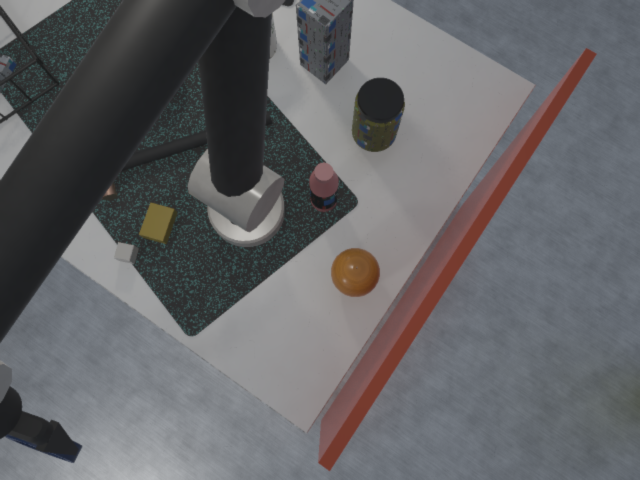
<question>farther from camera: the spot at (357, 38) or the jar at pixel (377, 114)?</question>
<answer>spot at (357, 38)</answer>
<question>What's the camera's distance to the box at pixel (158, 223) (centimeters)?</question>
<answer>102.5</answer>
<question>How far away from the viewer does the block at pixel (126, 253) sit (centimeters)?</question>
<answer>101.0</answer>
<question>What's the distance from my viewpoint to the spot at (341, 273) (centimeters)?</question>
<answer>96.0</answer>
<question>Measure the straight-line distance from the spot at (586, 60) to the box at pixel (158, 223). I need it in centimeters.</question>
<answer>77.1</answer>
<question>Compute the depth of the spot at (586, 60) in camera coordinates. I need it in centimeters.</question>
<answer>96.7</answer>
